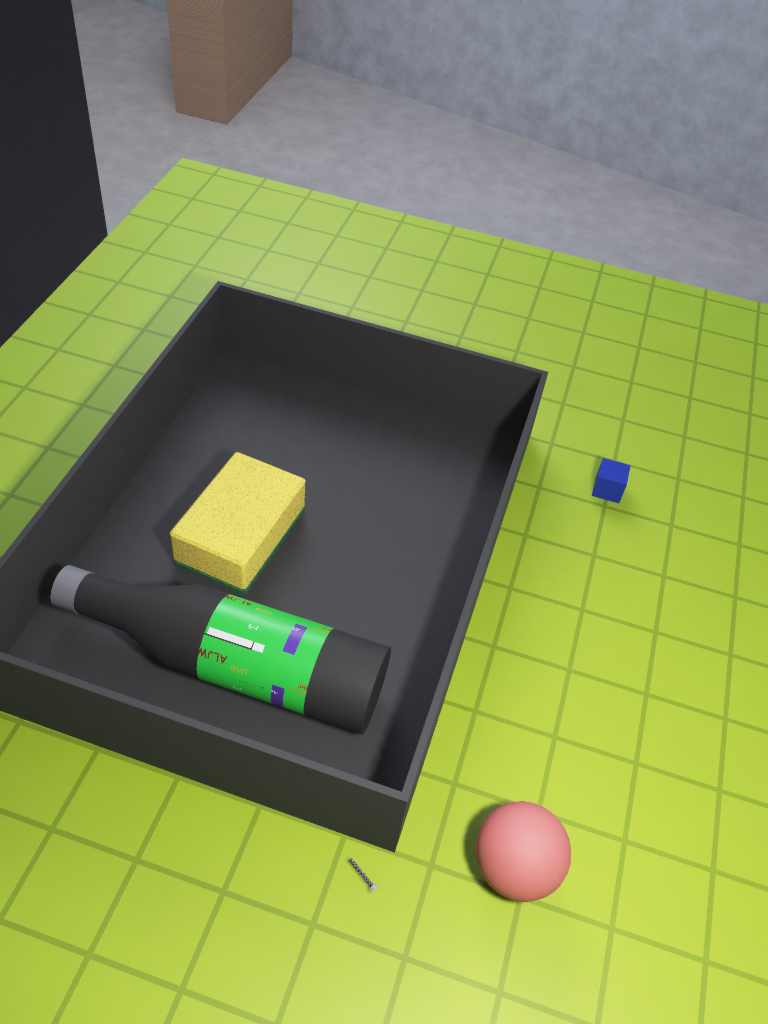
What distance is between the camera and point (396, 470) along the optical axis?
0.795 m

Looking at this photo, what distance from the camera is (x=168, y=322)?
90.2 centimetres

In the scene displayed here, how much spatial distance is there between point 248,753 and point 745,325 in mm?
710

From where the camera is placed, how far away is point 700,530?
2.572 feet

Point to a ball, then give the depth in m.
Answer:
[523,851], 0.536 m

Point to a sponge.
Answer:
(238, 522)

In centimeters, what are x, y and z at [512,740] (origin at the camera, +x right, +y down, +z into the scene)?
(8.8, 15.6, 64.2)

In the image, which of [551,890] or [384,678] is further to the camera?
[384,678]

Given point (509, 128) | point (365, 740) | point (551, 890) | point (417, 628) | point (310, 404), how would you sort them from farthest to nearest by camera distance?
point (509, 128)
point (310, 404)
point (417, 628)
point (365, 740)
point (551, 890)

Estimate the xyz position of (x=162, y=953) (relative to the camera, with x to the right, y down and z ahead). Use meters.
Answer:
(-0.126, 0.251, 0.535)

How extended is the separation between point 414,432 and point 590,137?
2.445m

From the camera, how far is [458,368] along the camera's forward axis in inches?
31.76

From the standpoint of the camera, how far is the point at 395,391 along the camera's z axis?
2.783 ft

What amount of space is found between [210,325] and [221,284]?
0.121 ft

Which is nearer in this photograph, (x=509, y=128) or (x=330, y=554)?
(x=330, y=554)

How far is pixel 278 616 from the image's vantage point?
62.0 cm

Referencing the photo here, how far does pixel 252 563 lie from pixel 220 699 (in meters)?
0.102

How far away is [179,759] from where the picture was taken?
58.7cm

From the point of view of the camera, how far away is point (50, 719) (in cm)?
60.7
